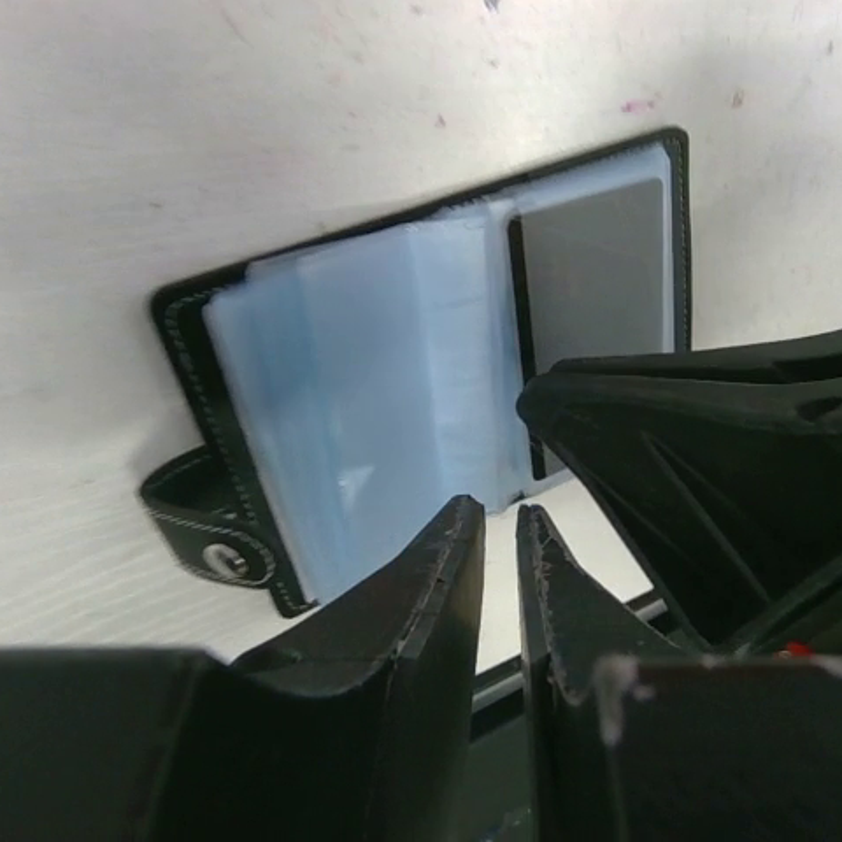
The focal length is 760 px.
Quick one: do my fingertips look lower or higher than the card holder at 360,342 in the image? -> lower
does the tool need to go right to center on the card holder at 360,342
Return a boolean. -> false
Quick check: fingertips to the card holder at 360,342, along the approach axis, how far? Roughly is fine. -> 6cm
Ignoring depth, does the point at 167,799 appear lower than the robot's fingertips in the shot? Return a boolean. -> true
